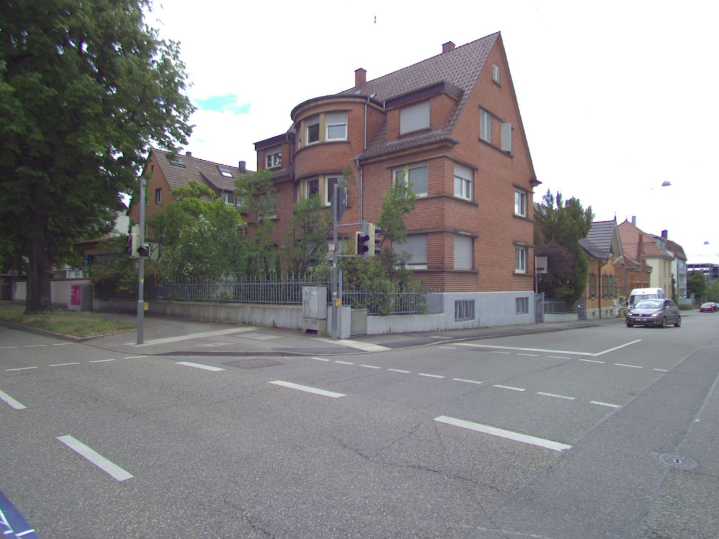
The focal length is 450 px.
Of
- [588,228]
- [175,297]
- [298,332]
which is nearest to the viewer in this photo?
[298,332]

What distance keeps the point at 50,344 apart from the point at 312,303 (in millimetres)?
7976

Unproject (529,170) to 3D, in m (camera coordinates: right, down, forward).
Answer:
(9.12, -5.14, 24.56)

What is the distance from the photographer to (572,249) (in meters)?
29.7

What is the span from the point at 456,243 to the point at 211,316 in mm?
10142

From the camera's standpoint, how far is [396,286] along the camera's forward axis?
50.8 feet

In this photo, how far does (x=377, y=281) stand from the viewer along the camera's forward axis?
14755mm

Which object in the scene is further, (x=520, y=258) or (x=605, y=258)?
(x=605, y=258)

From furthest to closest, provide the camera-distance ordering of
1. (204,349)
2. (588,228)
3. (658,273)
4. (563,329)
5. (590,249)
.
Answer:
1. (658,273)
2. (590,249)
3. (588,228)
4. (563,329)
5. (204,349)

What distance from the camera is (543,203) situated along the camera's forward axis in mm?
31465

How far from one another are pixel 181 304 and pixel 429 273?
10.5 m

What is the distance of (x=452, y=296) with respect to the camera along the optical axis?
17.9m

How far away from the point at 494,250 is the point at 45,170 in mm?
18788

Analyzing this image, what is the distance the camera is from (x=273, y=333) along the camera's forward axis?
14.1 meters

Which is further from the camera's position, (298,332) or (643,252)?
(643,252)

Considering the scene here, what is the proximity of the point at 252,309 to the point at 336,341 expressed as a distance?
176 inches

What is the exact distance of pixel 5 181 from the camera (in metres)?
18.0

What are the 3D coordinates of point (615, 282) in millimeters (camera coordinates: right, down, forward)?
(22202, 1077, 39842)

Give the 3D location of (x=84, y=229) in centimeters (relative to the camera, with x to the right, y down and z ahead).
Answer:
(-1307, -183, 2118)

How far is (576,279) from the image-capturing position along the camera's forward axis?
95.3ft

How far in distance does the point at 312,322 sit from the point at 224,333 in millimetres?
3274

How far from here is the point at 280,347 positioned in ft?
37.2

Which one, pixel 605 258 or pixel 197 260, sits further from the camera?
pixel 605 258
